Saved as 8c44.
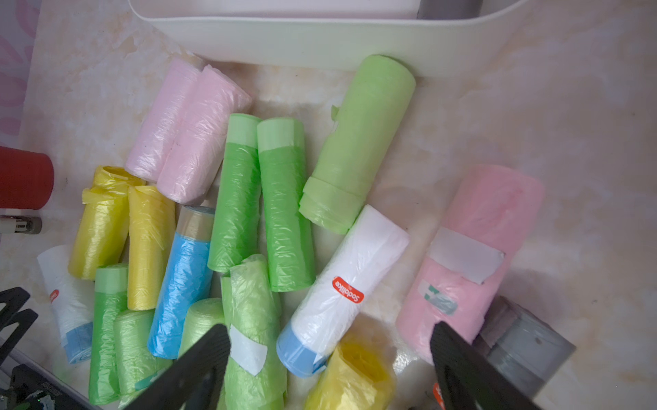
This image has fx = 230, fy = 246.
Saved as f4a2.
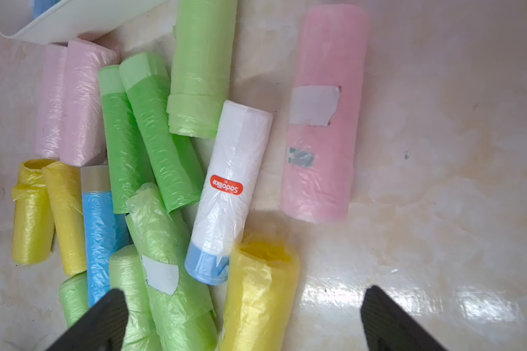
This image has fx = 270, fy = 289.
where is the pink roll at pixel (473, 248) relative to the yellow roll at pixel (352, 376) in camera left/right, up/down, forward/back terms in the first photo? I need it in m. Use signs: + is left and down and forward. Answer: (-0.076, -0.096, -0.026)
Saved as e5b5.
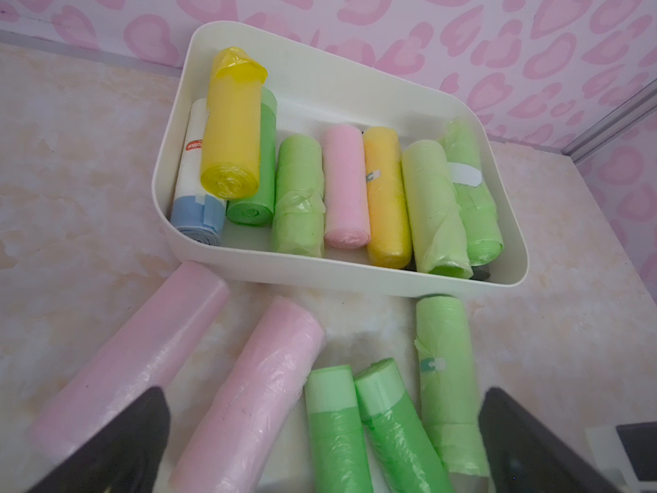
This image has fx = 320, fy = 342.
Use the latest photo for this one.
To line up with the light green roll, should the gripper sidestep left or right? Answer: right
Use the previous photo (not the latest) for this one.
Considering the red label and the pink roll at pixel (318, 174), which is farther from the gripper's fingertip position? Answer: red label
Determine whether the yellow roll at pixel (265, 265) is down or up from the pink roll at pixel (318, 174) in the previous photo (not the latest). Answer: down
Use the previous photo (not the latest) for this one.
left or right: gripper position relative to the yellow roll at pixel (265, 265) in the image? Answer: left
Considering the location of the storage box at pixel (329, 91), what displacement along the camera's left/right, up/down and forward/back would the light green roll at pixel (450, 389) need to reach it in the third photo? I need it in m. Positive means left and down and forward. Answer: (0.101, -0.290, 0.135)
